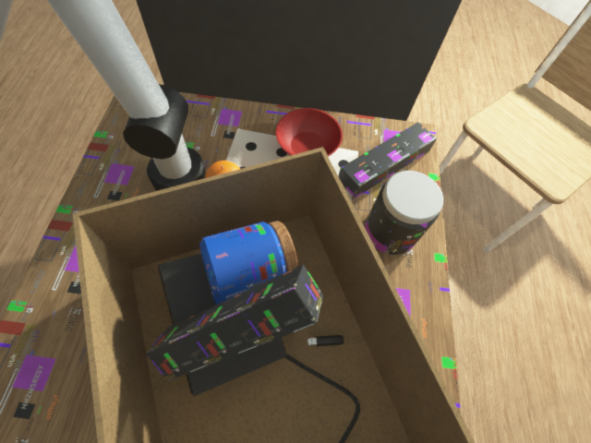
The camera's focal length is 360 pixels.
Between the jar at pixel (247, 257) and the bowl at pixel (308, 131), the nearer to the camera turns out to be the jar.
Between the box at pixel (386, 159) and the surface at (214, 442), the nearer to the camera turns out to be the surface at (214, 442).
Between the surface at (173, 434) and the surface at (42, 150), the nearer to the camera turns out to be the surface at (173, 434).
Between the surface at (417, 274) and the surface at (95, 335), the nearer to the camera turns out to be the surface at (95, 335).
